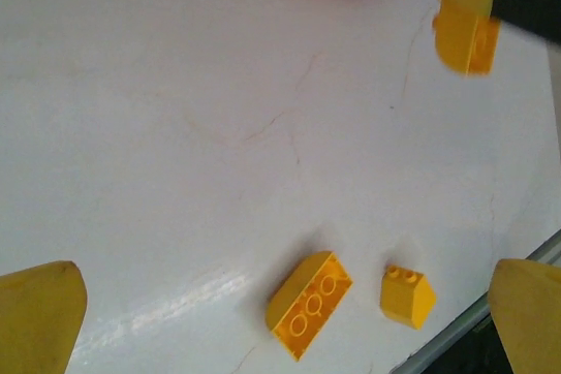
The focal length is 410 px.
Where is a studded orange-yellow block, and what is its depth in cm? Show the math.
Pixel: (301, 307)
Edge pixels: (277, 339), (336, 258)
Apparent size = √((336 − 277)² + (339 − 258)²) = 100 px
Actual size ≈ 6.3 cm
Distance from the camera = focal length × actual size / apparent size = 410 × 6.3 / 100 = 25.8 cm
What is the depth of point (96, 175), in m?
0.207
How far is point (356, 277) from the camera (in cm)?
31.2
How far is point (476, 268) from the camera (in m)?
0.412
